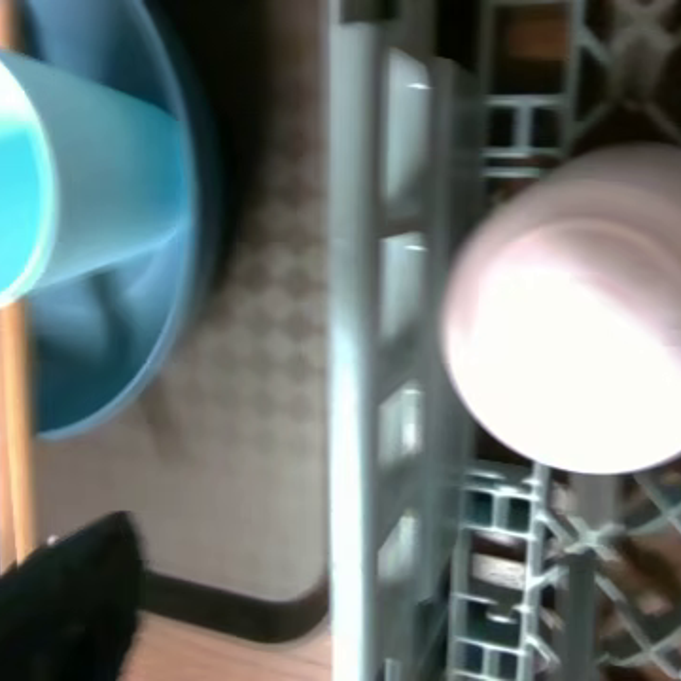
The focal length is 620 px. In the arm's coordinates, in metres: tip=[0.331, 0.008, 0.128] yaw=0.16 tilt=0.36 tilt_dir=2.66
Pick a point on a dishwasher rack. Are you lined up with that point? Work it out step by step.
Dishwasher rack: pixel (445, 615)
Going straight down, the gripper lands at: (521, 358)
Gap right in the picture ≈ -0.022 m
Gap up in the picture ≈ -0.102 m
Picture right, in the arm's axes = (cos(yaw), sin(yaw)) = (cos(0.16), sin(0.16)) = (0.987, 0.159)
Picture up, in the arm's axes = (-sin(yaw), cos(yaw)) = (-0.159, 0.987)
Move = gap right × picture right + gap up × picture up = -0.022 × (0.987, 0.159) + (-0.102) × (-0.159, 0.987) = (-0.005, -0.104) m
Target = tip + move = (0.331, 0.008) + (-0.005, -0.104) = (0.326, -0.096) m
Length of the move = √((-0.005)² + (-0.104)²) = 0.104 m
Lined up (within 0.02 m)? 0.104 ≥ 0.02, so no
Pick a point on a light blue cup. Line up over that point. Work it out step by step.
Light blue cup: pixel (12, 178)
Going straight down, the gripper lands at: (521, 358)
Gap right in the picture ≈ -0.166 m
Gap up in the picture ≈ 0.061 m
Picture right, in the arm's axes = (cos(yaw), sin(yaw)) = (cos(0.16), sin(0.16)) = (0.987, 0.159)
Picture up, in the arm's axes = (-sin(yaw), cos(yaw)) = (-0.159, 0.987)
Move = gap right × picture right + gap up × picture up = -0.166 × (0.987, 0.159) + 0.061 × (-0.159, 0.987) = (-0.174, 0.034) m
Target = tip + move = (0.331, 0.008) + (-0.174, 0.034) = (0.157, 0.042) m
Length of the move = √((-0.174)² + 0.034²) = 0.177 m
Already lined up (within 0.02 m)? 0.177 ≥ 0.02, so no
